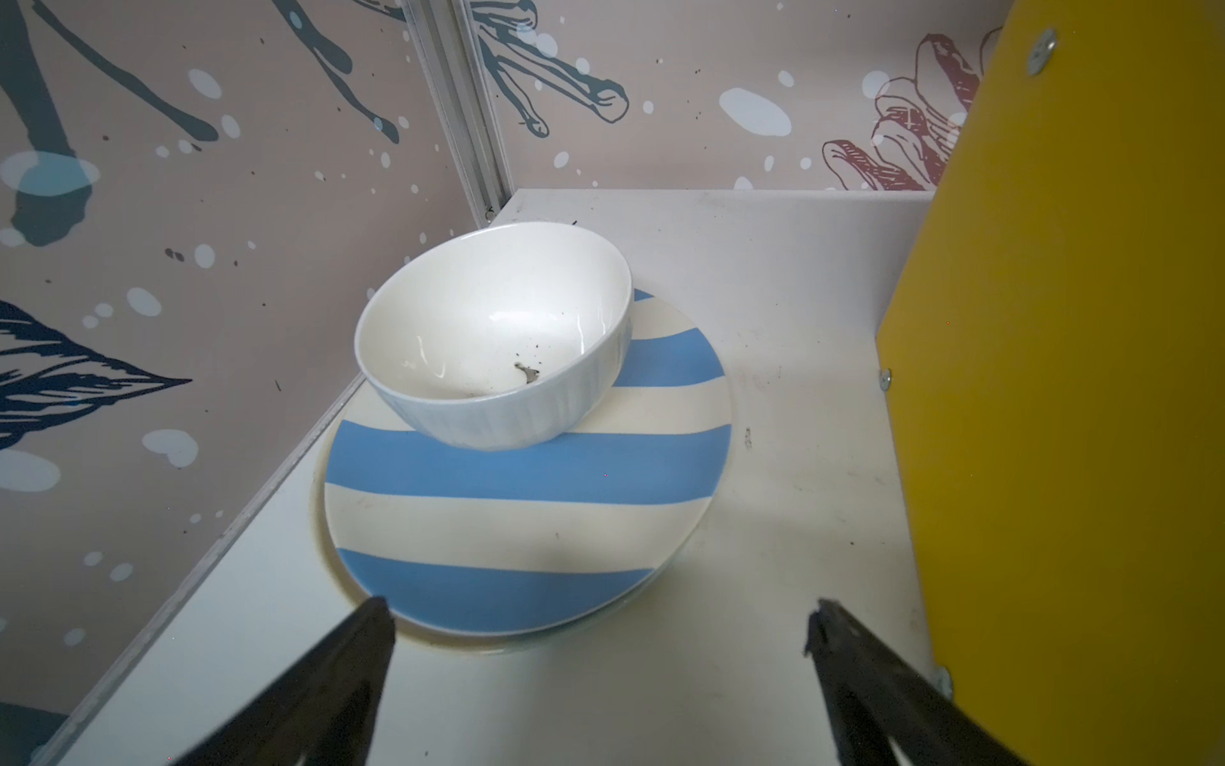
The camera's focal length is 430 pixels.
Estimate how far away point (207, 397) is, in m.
0.261
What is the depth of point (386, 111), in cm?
36.0
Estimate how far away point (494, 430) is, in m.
0.163
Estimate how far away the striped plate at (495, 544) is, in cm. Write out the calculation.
Actual size ≈ 18.4 cm
Edge pixels: (336, 547), (730, 412)
Size in pixels = √((730 − 336)² + (547 − 412)²) = 416 px
Distance = focal length × actual size / size in pixels = 430 × 18.4 / 416 = 19.0 cm
